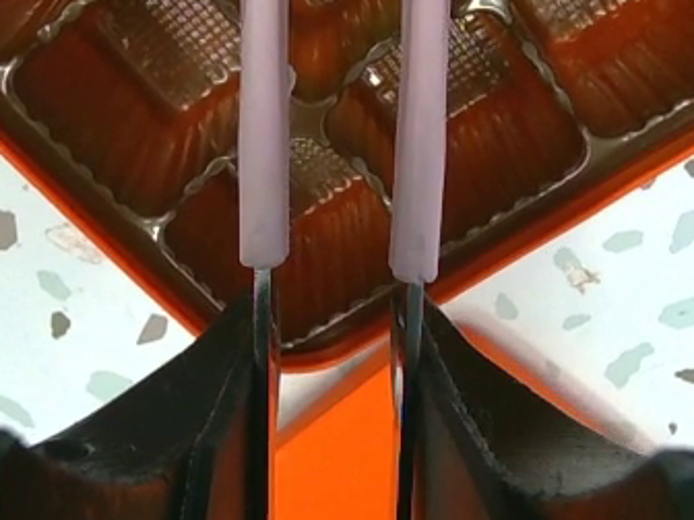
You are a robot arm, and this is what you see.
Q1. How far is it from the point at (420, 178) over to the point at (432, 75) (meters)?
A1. 0.013

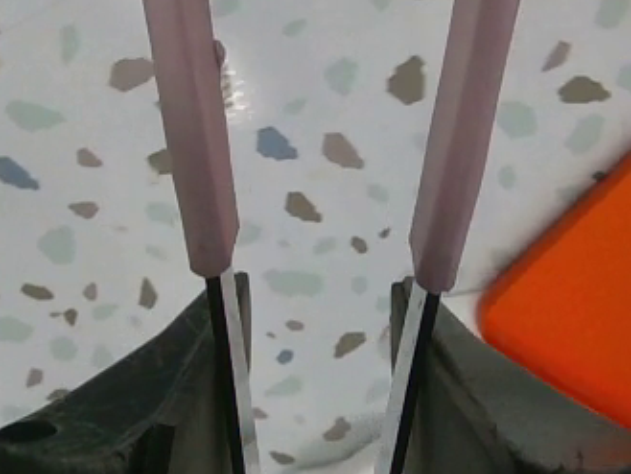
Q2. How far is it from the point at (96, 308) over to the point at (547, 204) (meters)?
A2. 0.202

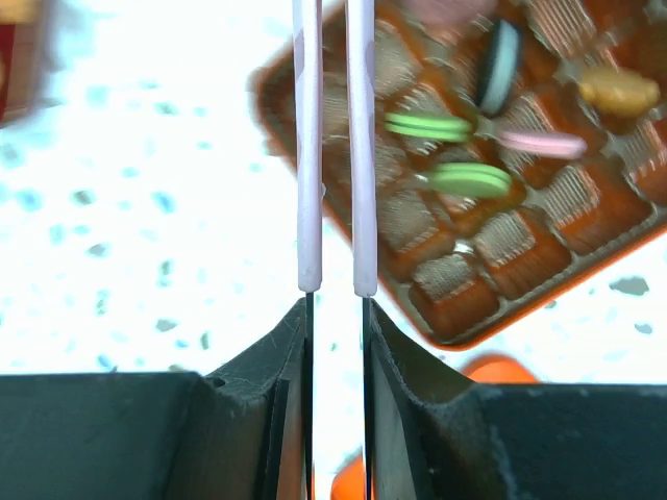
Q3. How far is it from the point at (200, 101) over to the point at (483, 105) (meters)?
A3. 0.172

